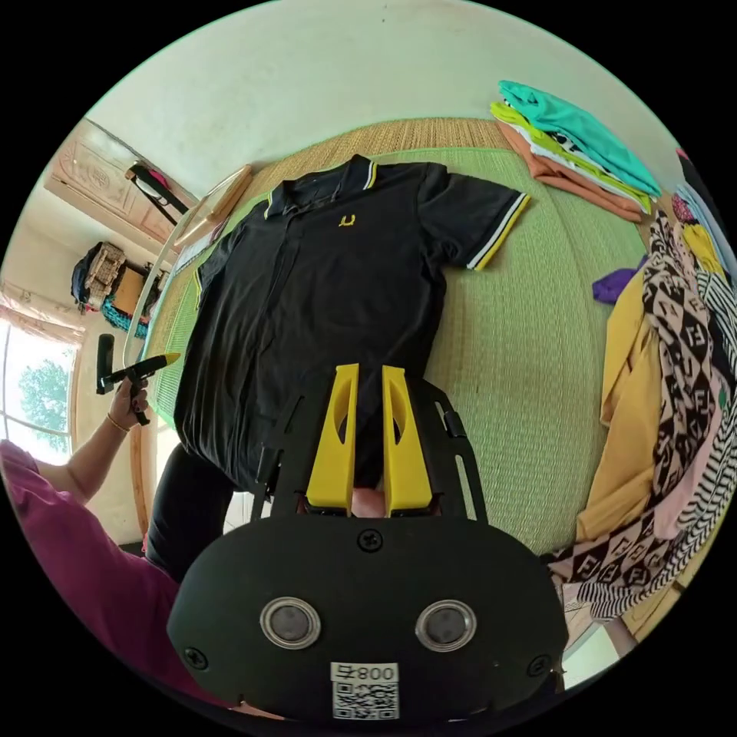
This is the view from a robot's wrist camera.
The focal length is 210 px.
Say which is nearer to the lens: point (335,344) or point (436,498). Tell me briefly.
=> That would be point (436,498).
Say which is nearer to the lens: point (561,351) or point (190,453). Tell me briefly.
=> That would be point (561,351).
Say which is nearer to the lens: point (520,527) or point (204,531). Tell me briefly.
=> That would be point (520,527).
Tell me the distance from the camera to point (492,292). (Unit: inches) Tell me briefly.
=> I'd say 8.5 in.
Between point (436,498) and point (335,344), how far is it? (Unit: inches) Tell me briefly.
=> It's about 8.9 in.
Measure the straight-line distance from point (561,351) to point (190,453). (Unit: inches) Tell me briefly.
=> Roughly 25.4 in in a straight line.
Give me the direct distance from point (492,292) to point (204,531). (Unit: inches) Tell me briefly.
=> It comes to 26.6 in.
